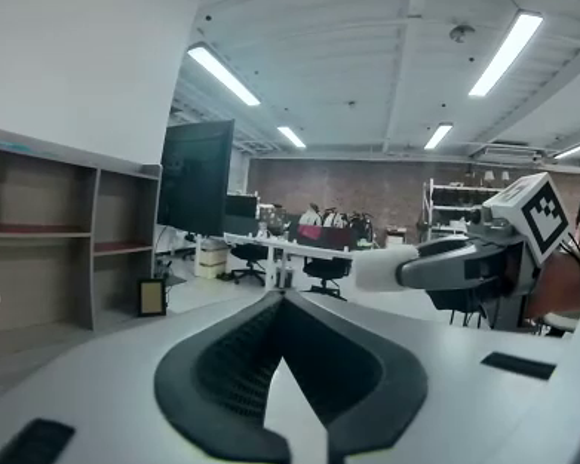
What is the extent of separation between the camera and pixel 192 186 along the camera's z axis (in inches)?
51.84

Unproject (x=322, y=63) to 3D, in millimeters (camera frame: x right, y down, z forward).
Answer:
(419, -1968, 2133)

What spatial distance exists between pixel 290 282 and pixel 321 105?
2929mm

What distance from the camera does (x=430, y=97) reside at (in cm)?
257.5

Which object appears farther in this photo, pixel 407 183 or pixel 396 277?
pixel 407 183

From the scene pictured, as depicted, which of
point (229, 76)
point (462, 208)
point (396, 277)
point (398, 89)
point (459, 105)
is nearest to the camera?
point (396, 277)

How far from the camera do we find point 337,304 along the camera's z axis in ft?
0.34

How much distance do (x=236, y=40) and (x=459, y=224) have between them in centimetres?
523.4

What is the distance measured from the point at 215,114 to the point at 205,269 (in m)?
2.77

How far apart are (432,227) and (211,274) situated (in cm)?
427.7

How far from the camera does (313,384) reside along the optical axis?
0.291 feet

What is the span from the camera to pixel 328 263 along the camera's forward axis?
283.5cm

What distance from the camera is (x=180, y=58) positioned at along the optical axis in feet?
2.73

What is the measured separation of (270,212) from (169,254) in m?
2.56

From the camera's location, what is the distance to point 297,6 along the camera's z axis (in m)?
1.30

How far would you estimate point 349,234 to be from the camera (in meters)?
2.51

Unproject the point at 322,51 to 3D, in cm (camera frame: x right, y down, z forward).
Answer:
(39.1, -194.4, 191.1)

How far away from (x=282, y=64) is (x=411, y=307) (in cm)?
358.5

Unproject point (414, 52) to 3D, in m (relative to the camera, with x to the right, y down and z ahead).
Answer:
(1.398, -1.838, 1.730)

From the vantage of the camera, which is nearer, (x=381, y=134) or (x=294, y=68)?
(x=294, y=68)

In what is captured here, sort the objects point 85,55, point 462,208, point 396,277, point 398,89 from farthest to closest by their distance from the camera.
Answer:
point 462,208 → point 398,89 → point 85,55 → point 396,277

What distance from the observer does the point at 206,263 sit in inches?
132.75

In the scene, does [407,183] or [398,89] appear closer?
[398,89]
